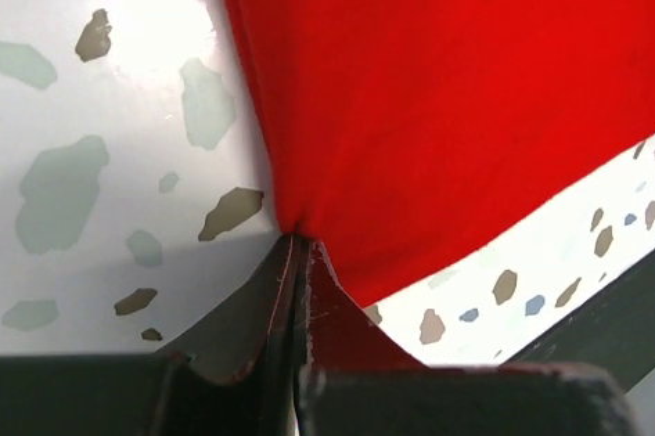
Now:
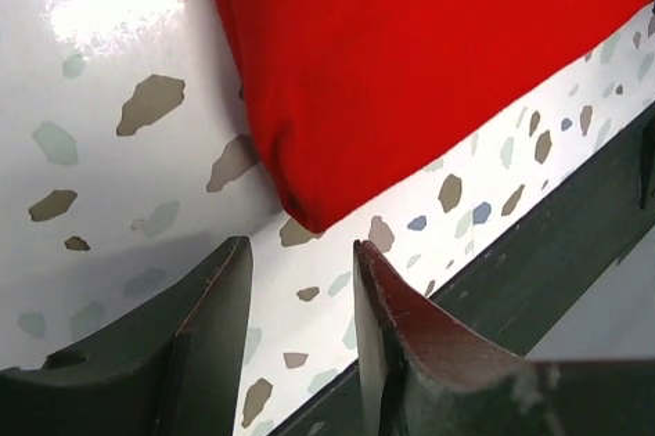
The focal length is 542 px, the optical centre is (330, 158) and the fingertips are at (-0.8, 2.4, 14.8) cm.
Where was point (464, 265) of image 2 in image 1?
[512, 354]
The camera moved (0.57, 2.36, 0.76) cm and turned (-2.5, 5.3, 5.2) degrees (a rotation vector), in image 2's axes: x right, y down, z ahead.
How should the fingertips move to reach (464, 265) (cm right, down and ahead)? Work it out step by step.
In image 1: (512, 354)
Lens distortion: small
Without the rotation = (512, 354) rotated by (2.5, -5.3, -5.2) degrees = (471, 309)
Shift in y = 309 - 265 = 44 px
Pixels from centre = 309 - 158 = 151 px
Depth = (focal length · move down - pixels from centre · move ahead) / shift = (542 · 2.36 - 151 · 0.76) / 44 = (1279.12 - 114.76) / 44 = 1164.36 / 44 = 26.5 cm
Right of the camera = (x - centre x) · depth / focal length = (464 - 330) · 26.5 / 542 = 6.6 cm
Down from the camera = (y - centre y) · depth / focal length = (265 - 158) · 26.5 / 542 = 5.2 cm
From the fingertips = (right, down, depth) - fingertips = (6.6, 5.2, 26.5) - (-0.8, 2.4, 14.8) = (7.4, 2.8, 11.7) cm
If I closed now, would that point be between the fingertips? no
